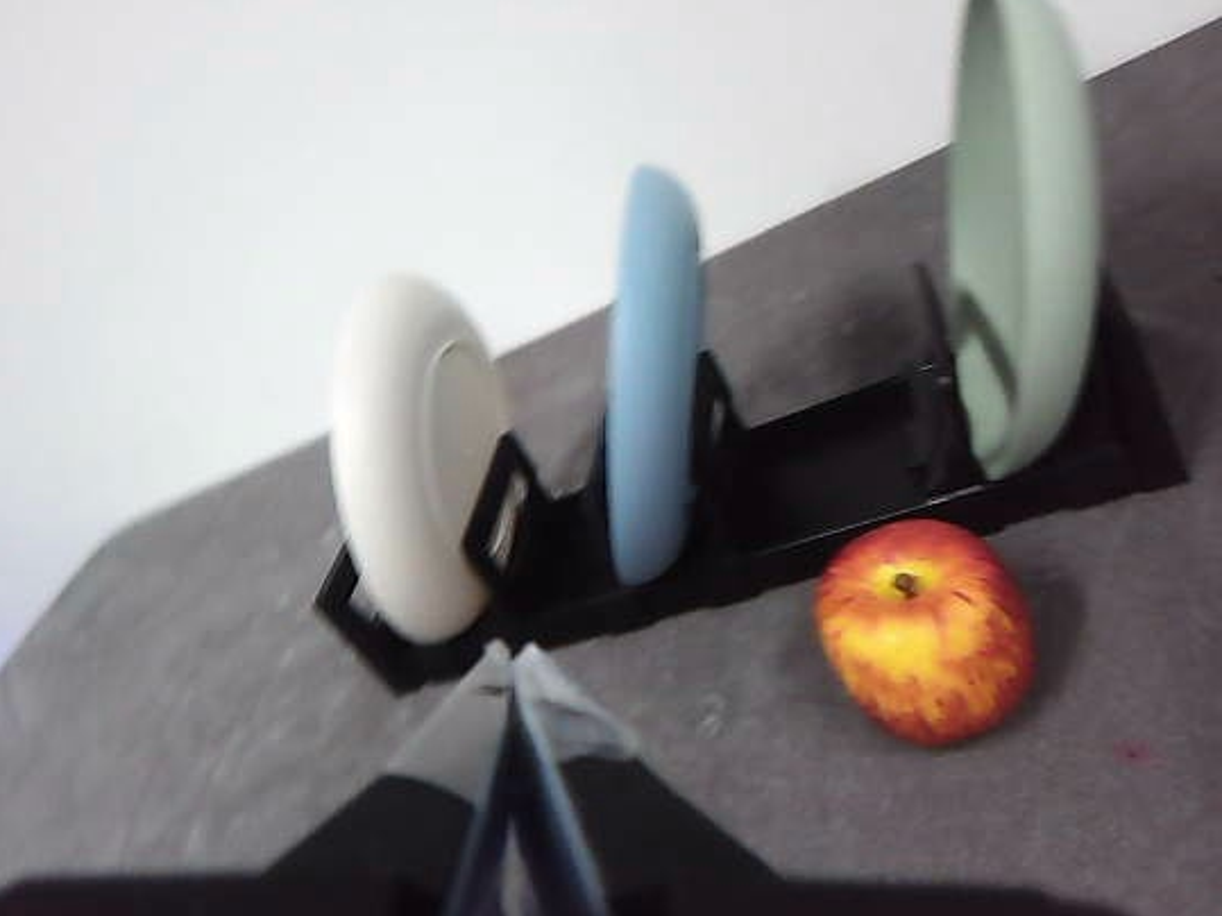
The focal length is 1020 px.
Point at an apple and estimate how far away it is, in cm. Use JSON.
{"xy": [921, 620], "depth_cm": 33.4}
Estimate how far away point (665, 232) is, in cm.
40.9
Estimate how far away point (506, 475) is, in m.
0.569
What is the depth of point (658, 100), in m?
0.746
